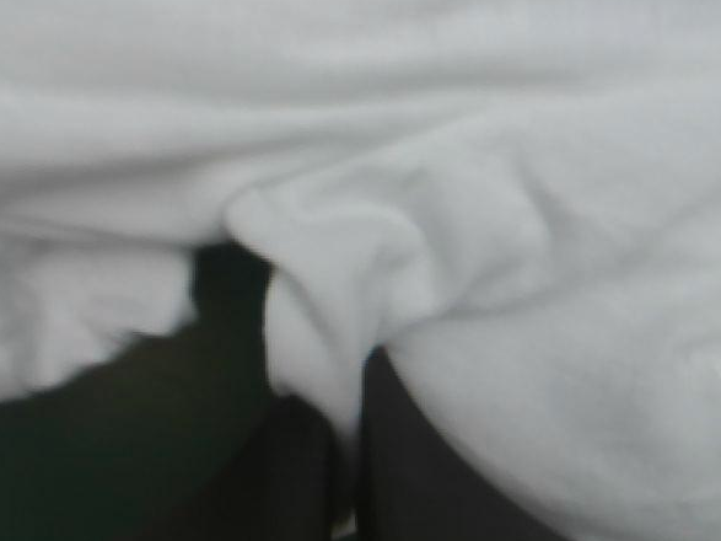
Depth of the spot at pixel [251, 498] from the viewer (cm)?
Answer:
7.0
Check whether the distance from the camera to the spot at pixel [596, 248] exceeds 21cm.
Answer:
no
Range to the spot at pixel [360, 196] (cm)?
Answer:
10.7
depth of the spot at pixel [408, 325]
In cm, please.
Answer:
11.3
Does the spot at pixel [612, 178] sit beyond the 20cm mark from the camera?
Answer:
no
